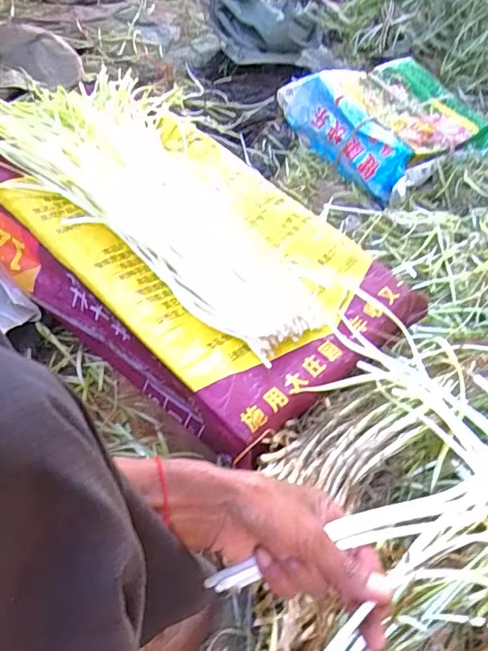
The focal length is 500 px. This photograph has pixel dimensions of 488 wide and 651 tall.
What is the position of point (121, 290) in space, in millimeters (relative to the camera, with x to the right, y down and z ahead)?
(-157, -44, 633)

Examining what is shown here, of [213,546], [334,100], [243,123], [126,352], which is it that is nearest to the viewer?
[213,546]

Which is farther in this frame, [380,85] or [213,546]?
[380,85]

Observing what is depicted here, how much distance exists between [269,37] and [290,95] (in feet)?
0.901

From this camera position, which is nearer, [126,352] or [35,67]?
[126,352]

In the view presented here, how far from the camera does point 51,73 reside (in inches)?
46.23

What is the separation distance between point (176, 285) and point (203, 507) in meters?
0.382

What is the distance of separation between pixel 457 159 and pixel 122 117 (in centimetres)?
73.7

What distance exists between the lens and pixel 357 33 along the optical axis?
1494 mm

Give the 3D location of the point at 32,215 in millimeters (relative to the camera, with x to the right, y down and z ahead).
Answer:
(-292, -151, 682)

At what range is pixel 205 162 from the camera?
0.804 m

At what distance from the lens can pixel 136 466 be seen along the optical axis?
329mm

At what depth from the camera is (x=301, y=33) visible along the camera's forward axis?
1282 mm

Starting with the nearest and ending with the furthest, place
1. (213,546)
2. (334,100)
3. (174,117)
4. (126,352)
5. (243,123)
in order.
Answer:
(213,546) → (126,352) → (174,117) → (334,100) → (243,123)

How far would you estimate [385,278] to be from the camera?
2.341 ft

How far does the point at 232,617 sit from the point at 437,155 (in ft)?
3.165

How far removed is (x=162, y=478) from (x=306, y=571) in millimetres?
116

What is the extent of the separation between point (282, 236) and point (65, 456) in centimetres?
61.4

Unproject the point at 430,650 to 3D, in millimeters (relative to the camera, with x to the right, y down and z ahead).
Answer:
(166, 289, 445)

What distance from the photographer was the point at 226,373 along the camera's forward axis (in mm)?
580

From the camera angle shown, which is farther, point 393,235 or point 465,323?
point 393,235

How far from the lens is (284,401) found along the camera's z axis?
572 millimetres

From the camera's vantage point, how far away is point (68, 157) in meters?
0.715
